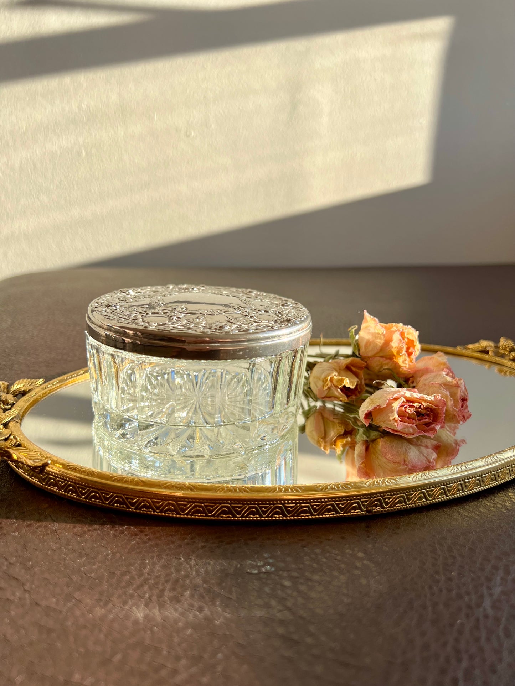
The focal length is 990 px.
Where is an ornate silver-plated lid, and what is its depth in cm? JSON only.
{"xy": [199, 321], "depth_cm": 45.9}
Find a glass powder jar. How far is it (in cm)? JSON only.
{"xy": [197, 383], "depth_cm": 44.9}
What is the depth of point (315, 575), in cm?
37.8
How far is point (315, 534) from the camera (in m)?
0.404
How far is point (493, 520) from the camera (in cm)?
41.8
